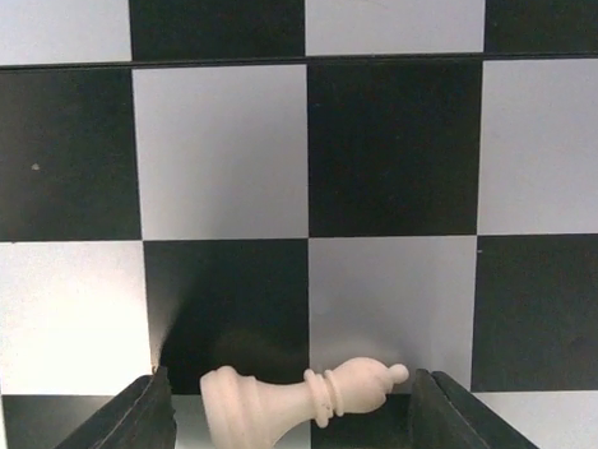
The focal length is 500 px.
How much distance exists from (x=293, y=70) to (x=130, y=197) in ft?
0.125

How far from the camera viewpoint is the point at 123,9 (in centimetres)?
8.8

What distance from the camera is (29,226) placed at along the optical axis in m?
0.093

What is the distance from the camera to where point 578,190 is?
0.308ft

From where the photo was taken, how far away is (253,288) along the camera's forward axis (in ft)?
0.313

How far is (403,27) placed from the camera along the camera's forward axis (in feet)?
0.292

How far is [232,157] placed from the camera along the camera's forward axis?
0.301ft

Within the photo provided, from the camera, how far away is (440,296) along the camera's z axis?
0.096m

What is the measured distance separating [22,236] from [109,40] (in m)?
0.041

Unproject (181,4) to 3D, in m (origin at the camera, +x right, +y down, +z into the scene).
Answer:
(-0.021, -0.039, 0.088)

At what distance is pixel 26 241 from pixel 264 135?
5.0 centimetres

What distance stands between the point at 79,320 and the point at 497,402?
8.4 centimetres

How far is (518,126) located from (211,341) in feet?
0.230

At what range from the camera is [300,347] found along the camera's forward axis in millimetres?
97

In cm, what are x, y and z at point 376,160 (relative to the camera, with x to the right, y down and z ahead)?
(1.4, -1.2, 9.2)

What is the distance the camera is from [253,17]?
0.088 meters

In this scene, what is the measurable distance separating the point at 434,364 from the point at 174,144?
0.065m

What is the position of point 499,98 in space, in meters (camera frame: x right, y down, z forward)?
(0.036, -0.023, 0.091)
